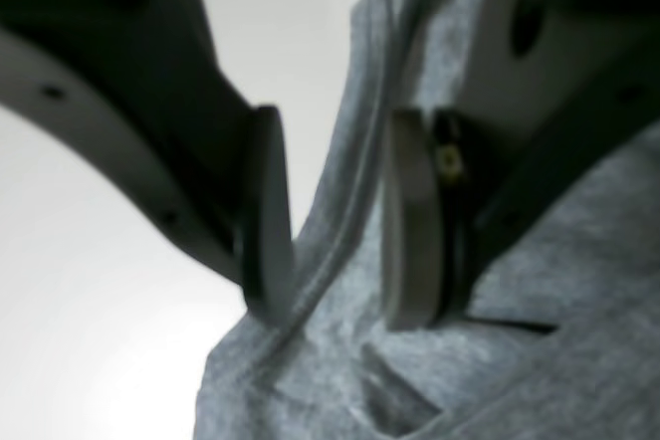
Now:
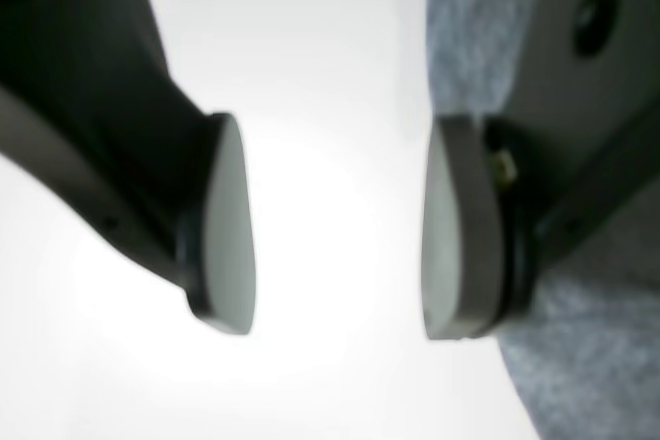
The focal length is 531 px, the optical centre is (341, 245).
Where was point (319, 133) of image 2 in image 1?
out of view
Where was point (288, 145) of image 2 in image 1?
out of view
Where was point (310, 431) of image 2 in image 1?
out of view
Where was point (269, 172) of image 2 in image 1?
out of view
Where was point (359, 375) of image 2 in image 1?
out of view
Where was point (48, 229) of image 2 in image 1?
out of view
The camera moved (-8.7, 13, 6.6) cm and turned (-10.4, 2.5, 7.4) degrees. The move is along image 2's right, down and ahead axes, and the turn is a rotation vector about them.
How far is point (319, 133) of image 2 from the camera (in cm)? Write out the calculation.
In image 1: out of view, so can't triangulate
Depth ~ 19.0 cm
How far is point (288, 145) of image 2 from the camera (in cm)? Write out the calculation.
In image 1: out of view, so can't triangulate
Depth ~ 19.5 cm
